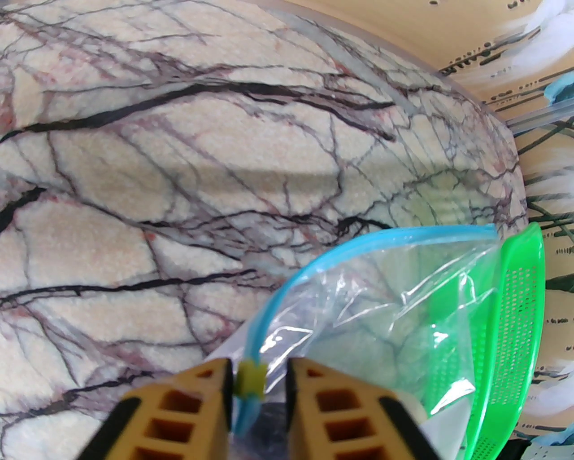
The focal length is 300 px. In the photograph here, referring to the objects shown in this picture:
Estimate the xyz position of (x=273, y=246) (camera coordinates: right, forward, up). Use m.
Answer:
(0.008, 0.196, -0.017)

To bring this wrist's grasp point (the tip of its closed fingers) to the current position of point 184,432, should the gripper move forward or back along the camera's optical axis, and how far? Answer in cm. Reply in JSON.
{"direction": "back", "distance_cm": 3.4}

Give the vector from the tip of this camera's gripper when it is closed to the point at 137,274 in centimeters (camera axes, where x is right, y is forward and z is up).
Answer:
(-6.4, 6.7, 1.5)

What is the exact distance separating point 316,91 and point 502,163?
0.478 m

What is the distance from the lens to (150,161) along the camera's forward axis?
0.169 metres

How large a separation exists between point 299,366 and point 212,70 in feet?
0.631

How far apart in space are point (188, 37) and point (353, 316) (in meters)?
0.246

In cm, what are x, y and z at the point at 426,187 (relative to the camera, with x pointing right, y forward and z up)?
(17.5, 27.9, 3.6)

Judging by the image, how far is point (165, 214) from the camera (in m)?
0.169

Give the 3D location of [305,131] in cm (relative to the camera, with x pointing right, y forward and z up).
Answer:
(3.3, 21.8, 6.7)

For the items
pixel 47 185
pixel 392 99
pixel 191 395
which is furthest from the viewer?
pixel 392 99

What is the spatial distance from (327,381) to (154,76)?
0.643 feet

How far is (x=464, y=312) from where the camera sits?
7.73 inches

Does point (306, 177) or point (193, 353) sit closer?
point (193, 353)

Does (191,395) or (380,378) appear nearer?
(191,395)

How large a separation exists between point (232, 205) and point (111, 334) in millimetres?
109

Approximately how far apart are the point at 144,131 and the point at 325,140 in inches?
5.31

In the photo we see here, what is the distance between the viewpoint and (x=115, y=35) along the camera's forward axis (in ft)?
0.537

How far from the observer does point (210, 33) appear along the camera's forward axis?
0.196 metres

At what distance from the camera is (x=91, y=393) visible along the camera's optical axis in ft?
0.439

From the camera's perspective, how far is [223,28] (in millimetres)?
201

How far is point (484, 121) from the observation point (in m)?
0.410

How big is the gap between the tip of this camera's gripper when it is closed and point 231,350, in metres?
0.090

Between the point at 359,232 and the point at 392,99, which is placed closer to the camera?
the point at 359,232

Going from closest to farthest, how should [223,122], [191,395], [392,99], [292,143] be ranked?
[191,395] < [223,122] < [292,143] < [392,99]

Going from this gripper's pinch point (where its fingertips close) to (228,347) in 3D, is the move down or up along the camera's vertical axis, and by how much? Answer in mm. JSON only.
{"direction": "down", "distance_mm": 32}

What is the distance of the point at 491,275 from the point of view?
17.8 centimetres
